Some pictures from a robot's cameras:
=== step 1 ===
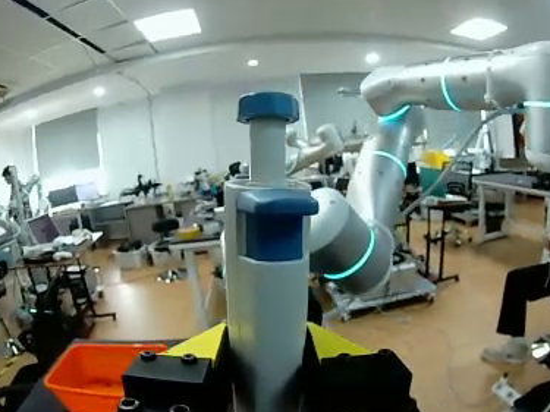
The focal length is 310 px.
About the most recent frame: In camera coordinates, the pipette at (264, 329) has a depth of 0.08 m.
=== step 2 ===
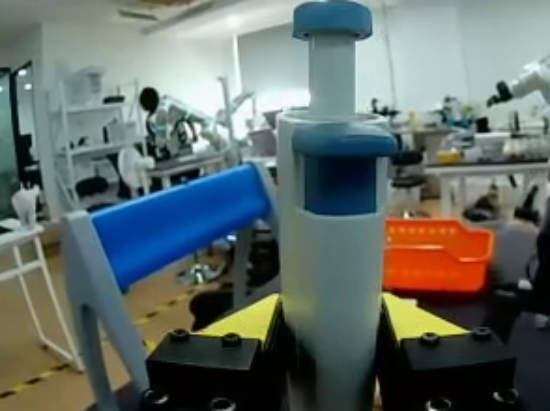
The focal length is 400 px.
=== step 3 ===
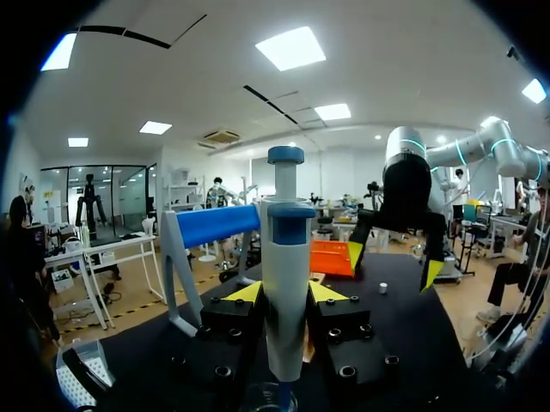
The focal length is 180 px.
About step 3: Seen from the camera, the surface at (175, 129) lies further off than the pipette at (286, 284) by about 2.98 m.
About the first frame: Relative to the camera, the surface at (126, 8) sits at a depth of 2.05 m.
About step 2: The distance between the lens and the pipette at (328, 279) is 0.09 m.
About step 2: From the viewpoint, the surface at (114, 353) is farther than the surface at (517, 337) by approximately 1.44 m.
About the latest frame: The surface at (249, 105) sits 2.66 m from the camera.
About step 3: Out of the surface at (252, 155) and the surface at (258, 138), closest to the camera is the surface at (258, 138).
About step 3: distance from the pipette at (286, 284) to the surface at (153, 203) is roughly 5.98 m
